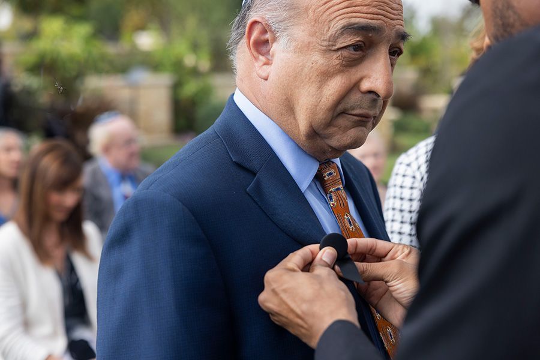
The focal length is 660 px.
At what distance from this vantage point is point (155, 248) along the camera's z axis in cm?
151

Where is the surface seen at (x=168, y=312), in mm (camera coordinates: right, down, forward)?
(-225, 296, 1473)

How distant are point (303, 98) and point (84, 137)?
8.74 metres

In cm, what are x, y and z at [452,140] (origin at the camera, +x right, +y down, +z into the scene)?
(26, -6, 92)

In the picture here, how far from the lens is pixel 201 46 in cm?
2180

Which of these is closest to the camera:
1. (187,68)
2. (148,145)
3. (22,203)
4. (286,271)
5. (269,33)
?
(286,271)

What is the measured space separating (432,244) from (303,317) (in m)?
0.53

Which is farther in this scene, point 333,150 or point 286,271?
point 333,150

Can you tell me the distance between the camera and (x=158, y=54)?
19.1 m

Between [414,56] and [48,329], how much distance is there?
20664 mm

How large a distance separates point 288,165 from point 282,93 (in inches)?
7.8

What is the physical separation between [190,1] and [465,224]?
26038mm

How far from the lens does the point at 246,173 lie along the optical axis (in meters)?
1.70

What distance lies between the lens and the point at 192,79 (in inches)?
723

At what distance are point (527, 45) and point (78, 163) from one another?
3.92 metres

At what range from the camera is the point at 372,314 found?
5.70 feet

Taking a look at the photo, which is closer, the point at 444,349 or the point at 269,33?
the point at 444,349

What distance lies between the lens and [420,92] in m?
20.3

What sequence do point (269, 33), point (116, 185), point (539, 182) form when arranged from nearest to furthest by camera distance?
point (539, 182)
point (269, 33)
point (116, 185)

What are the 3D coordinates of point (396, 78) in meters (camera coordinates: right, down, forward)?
(3.89, -3.10, 20.31)

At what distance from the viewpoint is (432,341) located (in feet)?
2.97

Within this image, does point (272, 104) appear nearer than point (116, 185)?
Yes

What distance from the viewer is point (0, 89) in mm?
10633
